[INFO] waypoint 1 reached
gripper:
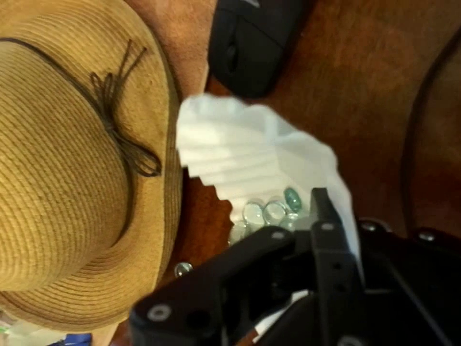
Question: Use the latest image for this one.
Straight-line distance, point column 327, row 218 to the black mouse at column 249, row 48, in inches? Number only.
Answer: 5.1

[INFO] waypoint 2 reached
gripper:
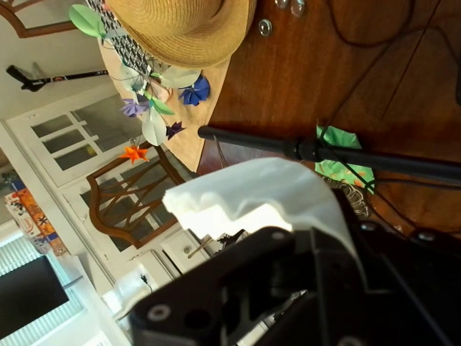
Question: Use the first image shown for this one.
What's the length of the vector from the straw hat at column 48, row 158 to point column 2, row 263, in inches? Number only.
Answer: 3.2

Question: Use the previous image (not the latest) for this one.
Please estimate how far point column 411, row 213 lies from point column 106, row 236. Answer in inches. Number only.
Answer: 9.2

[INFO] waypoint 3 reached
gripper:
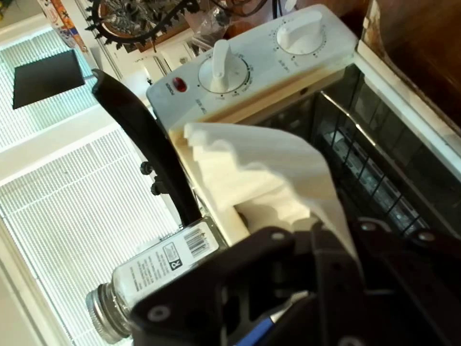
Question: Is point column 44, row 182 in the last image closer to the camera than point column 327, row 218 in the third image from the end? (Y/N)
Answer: N

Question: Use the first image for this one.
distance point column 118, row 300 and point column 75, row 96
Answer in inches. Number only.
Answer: 7.1

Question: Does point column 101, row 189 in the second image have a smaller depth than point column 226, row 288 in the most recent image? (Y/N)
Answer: N

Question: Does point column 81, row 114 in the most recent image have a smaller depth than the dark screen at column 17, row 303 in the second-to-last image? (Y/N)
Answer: N

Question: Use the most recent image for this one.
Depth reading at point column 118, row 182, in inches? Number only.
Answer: 89.3

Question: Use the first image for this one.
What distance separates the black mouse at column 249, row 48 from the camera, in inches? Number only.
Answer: 8.6

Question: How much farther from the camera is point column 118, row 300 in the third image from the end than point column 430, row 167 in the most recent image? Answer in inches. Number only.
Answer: 1.7

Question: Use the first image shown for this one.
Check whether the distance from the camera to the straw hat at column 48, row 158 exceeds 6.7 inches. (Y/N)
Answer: Y

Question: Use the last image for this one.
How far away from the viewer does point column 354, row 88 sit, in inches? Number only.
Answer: 12.8

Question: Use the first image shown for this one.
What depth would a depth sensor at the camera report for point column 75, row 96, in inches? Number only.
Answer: 10.9

